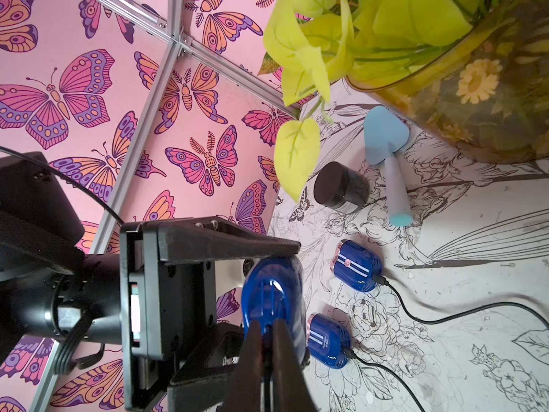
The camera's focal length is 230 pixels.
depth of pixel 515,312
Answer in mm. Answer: 202 mm.
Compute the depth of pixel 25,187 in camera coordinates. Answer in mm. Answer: 130 mm.
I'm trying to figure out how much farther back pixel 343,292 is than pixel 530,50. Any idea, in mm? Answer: 219 mm.
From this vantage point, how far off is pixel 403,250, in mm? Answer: 302 mm.
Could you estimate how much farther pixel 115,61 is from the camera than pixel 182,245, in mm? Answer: 448 mm.
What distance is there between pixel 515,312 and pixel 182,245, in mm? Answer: 270 mm.
